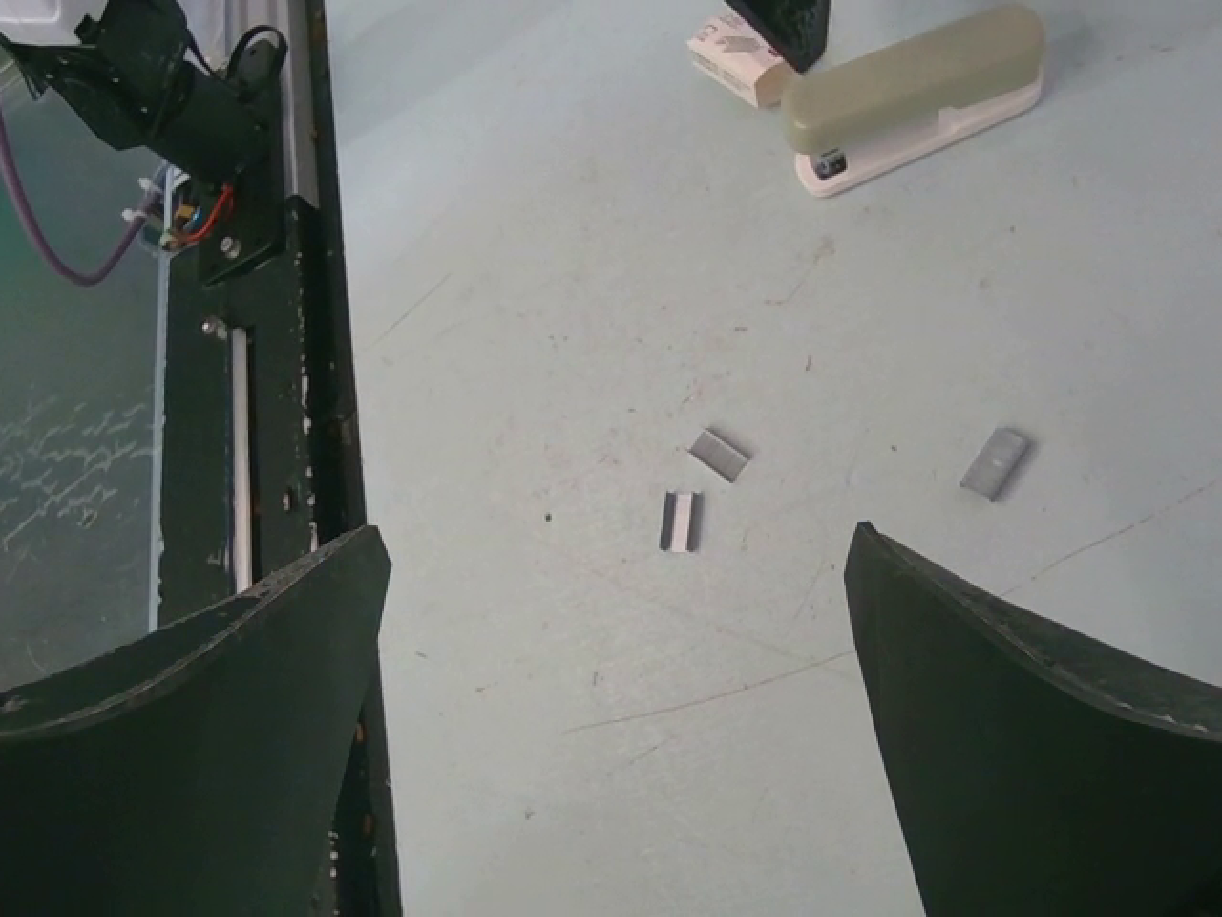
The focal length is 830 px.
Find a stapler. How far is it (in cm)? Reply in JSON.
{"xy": [921, 94], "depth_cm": 33.8}
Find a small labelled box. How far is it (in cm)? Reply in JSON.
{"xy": [730, 48], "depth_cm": 40.0}
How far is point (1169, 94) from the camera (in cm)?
32.6
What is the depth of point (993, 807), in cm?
9.2
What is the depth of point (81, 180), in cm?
68.2
